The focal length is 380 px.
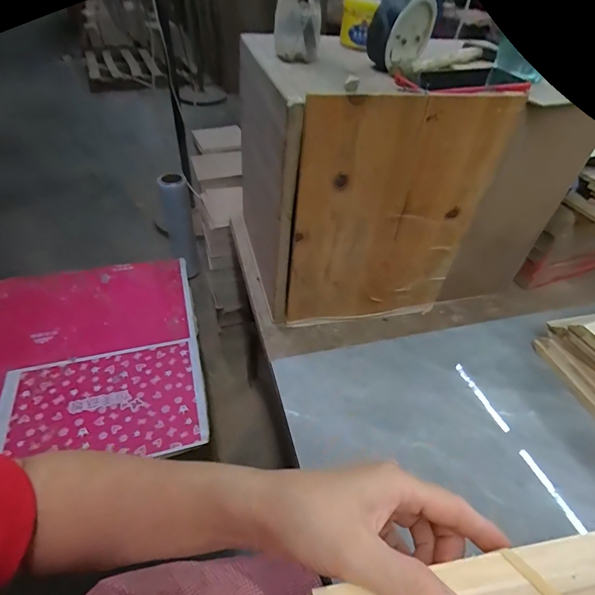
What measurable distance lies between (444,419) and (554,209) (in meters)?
0.40

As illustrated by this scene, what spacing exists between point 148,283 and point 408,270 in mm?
735

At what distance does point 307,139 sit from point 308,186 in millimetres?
61

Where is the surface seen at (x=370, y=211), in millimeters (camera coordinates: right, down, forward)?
(103, -122, 539)

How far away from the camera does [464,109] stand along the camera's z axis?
0.46 m

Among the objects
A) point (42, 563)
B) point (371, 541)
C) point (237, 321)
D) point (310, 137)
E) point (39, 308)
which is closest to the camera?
point (371, 541)

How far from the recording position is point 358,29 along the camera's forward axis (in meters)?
0.59

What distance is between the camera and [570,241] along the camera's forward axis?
69.6 cm

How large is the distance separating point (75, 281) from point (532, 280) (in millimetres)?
1097

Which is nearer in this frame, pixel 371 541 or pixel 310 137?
pixel 371 541

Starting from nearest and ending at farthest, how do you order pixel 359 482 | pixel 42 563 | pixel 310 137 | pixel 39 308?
pixel 359 482 → pixel 42 563 → pixel 310 137 → pixel 39 308

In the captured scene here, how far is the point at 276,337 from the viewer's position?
24.89 inches

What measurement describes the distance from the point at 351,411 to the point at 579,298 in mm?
545

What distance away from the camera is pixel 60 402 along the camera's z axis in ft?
2.61

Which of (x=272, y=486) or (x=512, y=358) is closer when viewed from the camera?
(x=272, y=486)

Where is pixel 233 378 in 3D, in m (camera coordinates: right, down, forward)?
(-0.228, 0.288, 1.358)

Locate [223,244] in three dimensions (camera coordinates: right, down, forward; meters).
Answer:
(-0.199, -0.142, 1.019)

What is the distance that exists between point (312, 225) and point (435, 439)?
0.34m

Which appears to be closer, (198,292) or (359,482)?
(359,482)

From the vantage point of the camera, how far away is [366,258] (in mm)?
606

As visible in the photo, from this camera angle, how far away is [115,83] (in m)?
2.25

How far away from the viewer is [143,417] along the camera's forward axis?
0.79 metres

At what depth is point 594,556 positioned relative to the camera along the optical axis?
0.754 feet
